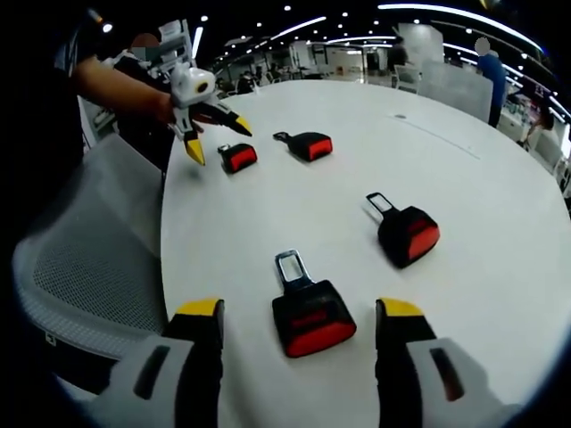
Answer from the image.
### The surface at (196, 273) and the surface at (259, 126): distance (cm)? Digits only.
43.0

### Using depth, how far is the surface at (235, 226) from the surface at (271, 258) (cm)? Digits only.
6.5

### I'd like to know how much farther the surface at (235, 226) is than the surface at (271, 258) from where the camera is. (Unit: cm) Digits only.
3.7

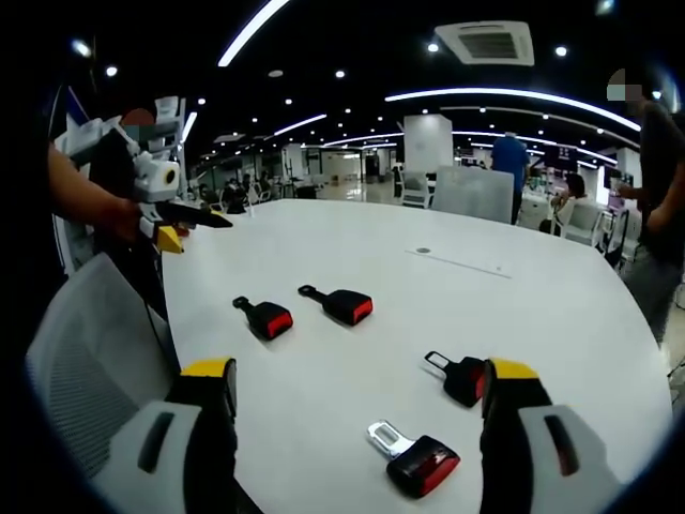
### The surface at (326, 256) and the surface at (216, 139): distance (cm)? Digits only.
652.8

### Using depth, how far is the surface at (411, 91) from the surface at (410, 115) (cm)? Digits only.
123.3

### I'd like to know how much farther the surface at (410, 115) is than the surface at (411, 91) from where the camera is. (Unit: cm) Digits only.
117.5

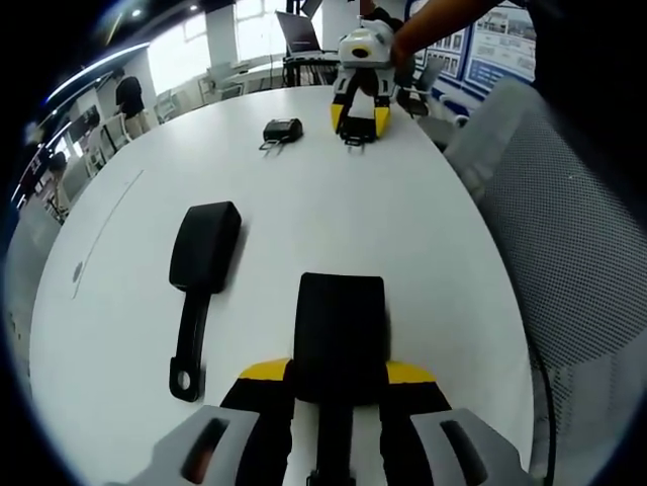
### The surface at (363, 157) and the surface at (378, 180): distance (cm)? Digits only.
5.1

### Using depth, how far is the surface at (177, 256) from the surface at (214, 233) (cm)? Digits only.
3.7

